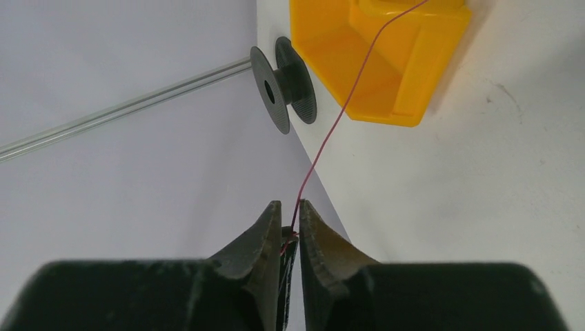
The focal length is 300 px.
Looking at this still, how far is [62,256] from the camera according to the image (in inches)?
31.27

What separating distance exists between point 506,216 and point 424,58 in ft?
0.54

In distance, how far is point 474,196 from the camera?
0.30 meters

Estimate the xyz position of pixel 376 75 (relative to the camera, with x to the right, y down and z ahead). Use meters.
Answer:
(0.091, -0.101, 0.324)

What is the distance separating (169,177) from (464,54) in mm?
800

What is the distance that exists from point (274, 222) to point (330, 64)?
0.897 ft

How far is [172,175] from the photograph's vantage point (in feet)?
2.82

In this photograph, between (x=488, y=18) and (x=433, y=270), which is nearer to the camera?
(x=433, y=270)

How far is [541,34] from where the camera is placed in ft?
0.62

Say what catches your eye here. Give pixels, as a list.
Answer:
- cable (331, 131)

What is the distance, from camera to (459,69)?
255 mm

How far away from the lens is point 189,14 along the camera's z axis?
70.7cm

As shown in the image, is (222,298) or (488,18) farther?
(488,18)

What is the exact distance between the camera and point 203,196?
854mm

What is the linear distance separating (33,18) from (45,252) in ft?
1.91

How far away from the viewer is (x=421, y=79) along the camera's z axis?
251 mm

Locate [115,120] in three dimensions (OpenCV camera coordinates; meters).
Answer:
(-0.524, -0.141, 0.873)

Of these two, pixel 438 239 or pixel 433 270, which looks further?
pixel 438 239
